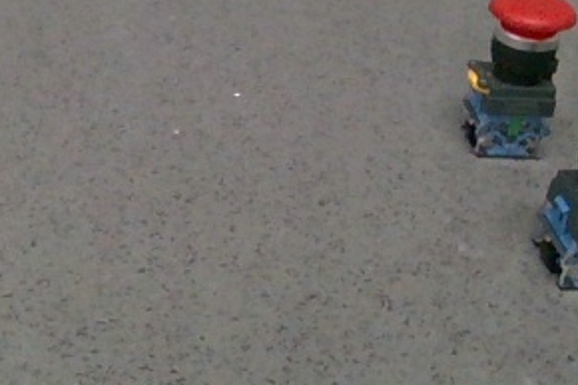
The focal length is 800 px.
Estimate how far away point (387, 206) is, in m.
0.354
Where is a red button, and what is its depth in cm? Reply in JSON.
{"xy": [537, 14], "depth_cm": 35.5}
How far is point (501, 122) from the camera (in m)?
0.379
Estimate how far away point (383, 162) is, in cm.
38.4
